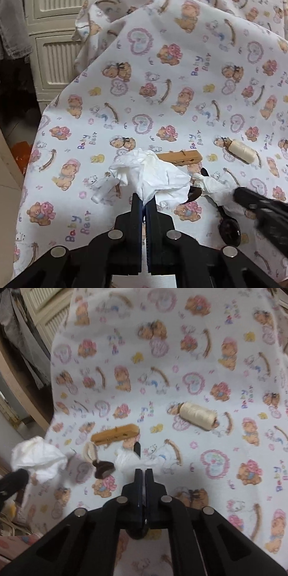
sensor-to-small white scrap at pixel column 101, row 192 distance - 203 mm
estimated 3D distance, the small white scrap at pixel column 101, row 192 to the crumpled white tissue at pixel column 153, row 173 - 94 mm
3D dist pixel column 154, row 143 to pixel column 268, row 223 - 198 mm
